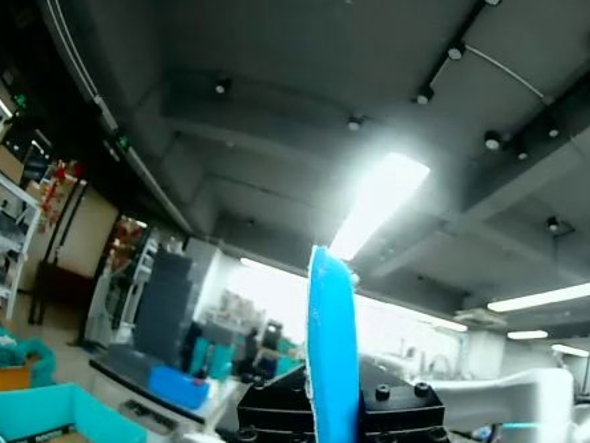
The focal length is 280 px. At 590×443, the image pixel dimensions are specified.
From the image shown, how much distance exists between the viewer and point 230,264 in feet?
16.287

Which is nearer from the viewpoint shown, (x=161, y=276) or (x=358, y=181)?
(x=161, y=276)

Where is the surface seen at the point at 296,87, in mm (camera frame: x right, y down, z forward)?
(-20, -1170, 2255)

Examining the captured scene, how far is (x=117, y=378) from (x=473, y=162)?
310.1 cm

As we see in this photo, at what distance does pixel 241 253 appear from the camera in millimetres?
4821

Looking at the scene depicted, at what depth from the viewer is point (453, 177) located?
236.4cm

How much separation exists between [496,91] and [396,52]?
74.6 centimetres

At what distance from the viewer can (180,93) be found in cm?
277.8

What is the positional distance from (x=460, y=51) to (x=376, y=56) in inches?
23.54

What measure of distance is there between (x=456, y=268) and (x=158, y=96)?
4.476 m

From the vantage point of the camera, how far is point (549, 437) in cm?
17.2

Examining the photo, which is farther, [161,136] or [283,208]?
[283,208]

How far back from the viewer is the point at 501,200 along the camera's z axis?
1876 mm

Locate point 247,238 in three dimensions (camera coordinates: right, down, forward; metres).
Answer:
(-0.827, 0.288, 4.874)

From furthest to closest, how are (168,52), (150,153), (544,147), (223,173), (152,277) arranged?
1. (223,173)
2. (150,153)
3. (168,52)
4. (152,277)
5. (544,147)

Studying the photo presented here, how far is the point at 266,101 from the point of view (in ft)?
8.331

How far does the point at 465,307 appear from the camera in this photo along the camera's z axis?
4156 millimetres
